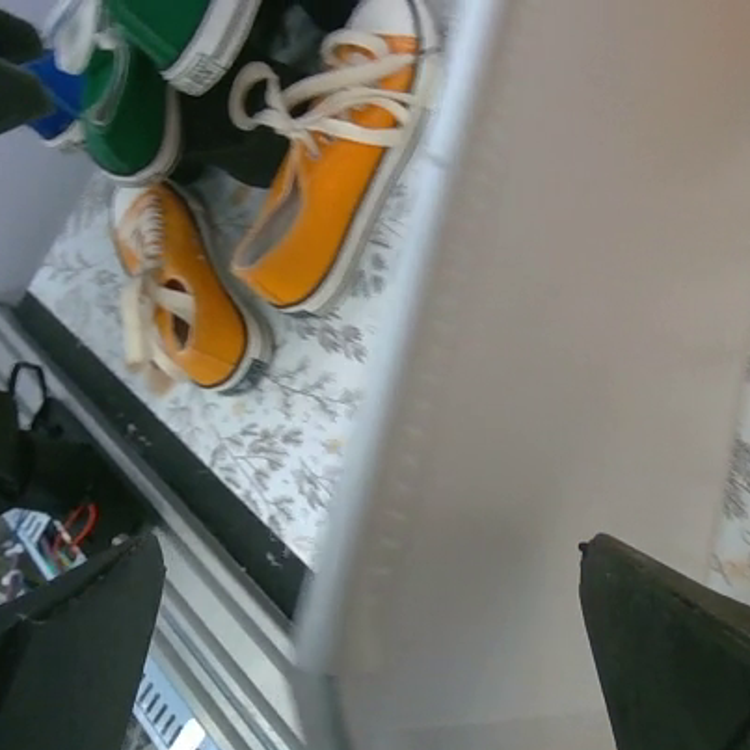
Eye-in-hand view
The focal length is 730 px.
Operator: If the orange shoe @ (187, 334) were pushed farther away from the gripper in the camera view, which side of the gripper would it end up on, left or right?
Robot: left
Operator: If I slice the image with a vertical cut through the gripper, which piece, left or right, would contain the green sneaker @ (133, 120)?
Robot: left
